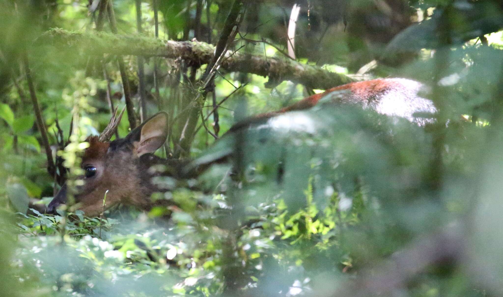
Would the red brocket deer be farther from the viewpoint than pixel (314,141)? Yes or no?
yes
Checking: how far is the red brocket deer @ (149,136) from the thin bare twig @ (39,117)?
Just about 22.5 cm.
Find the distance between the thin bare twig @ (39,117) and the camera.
I'd estimate 144.8 cm.
